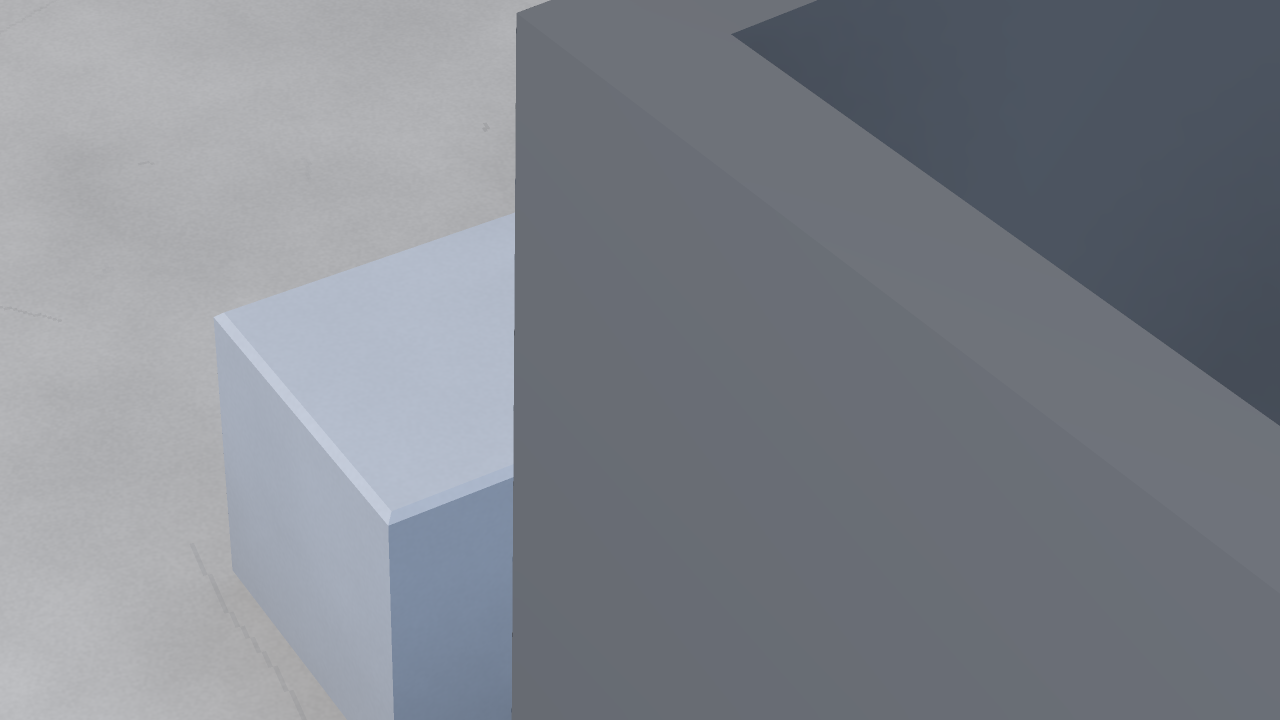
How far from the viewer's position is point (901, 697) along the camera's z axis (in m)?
0.242

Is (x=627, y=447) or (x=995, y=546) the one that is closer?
(x=995, y=546)

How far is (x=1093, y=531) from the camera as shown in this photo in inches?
8.37

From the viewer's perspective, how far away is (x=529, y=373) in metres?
0.275

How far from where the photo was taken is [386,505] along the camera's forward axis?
0.381 meters

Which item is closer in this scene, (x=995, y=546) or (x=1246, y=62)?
(x=995, y=546)

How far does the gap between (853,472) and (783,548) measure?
16 millimetres

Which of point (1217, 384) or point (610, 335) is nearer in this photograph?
point (1217, 384)

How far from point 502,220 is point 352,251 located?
8.3cm

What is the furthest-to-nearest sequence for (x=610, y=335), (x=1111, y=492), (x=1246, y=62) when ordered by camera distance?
(x=1246, y=62), (x=610, y=335), (x=1111, y=492)

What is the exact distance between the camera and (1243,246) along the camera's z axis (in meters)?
0.322

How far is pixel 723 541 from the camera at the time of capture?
0.257 metres

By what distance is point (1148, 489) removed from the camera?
206 millimetres

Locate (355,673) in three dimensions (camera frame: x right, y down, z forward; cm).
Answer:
(-4.0, 4.4, 40.9)

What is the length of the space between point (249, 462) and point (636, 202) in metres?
0.183

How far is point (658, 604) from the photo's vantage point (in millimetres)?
271

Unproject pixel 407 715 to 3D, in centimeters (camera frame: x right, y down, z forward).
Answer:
(-3.2, 4.9, 40.3)

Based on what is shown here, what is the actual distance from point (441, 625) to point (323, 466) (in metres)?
0.027

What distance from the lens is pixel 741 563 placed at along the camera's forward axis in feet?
0.838

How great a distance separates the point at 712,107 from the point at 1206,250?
94 millimetres

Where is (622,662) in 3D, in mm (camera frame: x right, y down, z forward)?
(-2, 29, 281)

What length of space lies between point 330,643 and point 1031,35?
174 mm

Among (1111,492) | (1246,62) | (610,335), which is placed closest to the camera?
(1111,492)
